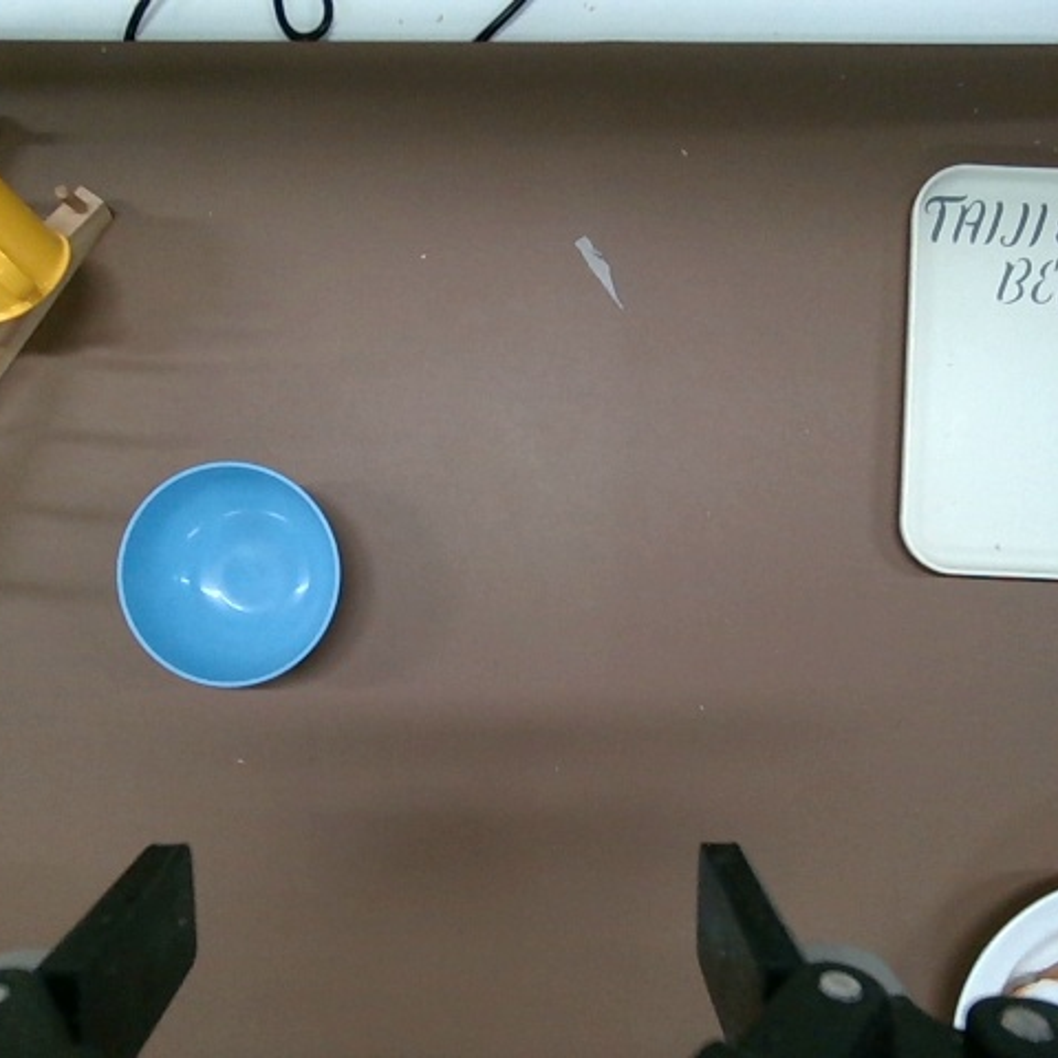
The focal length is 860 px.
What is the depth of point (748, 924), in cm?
12.0
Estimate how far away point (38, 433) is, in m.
0.564
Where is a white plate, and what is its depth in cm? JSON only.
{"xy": [1052, 424], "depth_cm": 54.8}
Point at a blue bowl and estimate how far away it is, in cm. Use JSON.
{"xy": [228, 556], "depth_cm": 54.7}
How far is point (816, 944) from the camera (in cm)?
54.2
